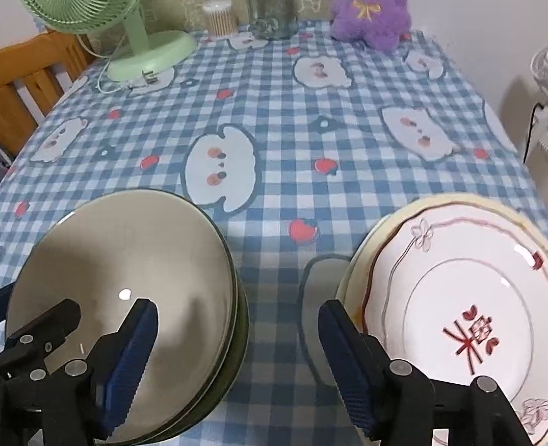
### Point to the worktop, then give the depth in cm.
265,120, 34.6 cm

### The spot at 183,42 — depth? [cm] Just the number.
47.1

